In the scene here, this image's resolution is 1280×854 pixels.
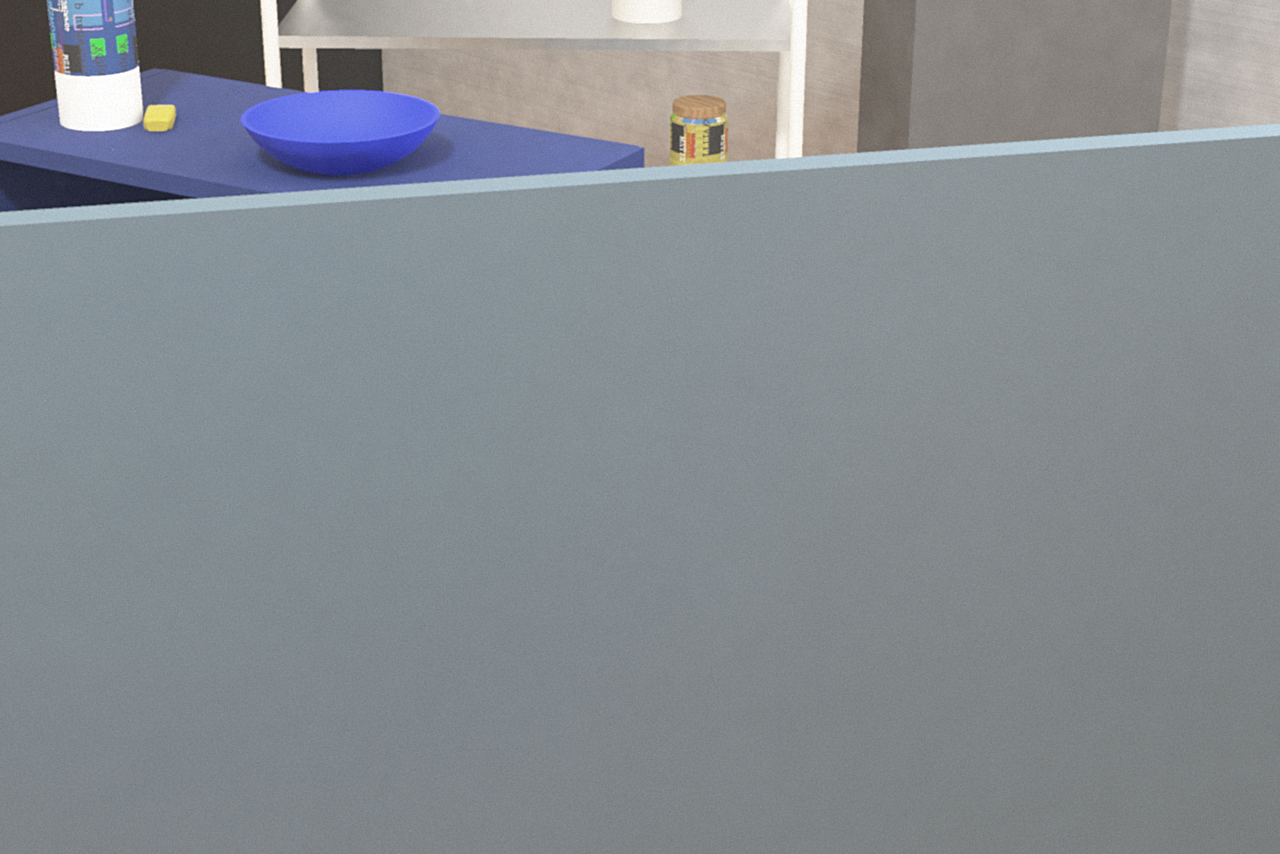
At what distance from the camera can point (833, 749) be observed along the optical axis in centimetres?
113.9

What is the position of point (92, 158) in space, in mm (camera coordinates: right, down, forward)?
(-382, -187, 1480)

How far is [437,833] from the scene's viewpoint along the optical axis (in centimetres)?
109.7

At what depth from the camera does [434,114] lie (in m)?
1.468

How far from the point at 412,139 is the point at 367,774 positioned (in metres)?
0.513

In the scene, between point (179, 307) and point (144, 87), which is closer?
point (179, 307)

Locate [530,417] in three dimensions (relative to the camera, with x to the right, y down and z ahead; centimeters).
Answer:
(-5.3, -0.5, 101.8)

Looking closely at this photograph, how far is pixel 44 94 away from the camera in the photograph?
4.827 meters

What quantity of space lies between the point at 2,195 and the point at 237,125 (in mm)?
186

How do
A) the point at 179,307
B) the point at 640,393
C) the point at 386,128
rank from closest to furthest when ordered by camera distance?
the point at 179,307
the point at 640,393
the point at 386,128

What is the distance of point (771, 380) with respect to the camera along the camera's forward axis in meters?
1.042

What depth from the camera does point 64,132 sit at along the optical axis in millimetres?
1541

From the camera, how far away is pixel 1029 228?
104.5cm

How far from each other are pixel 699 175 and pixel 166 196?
0.856 meters

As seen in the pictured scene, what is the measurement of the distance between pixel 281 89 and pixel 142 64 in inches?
137.54

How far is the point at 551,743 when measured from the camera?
109.3 cm

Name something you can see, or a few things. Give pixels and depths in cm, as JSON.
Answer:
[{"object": "bowl", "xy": [341, 125], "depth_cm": 151.4}]

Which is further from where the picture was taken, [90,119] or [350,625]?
[90,119]
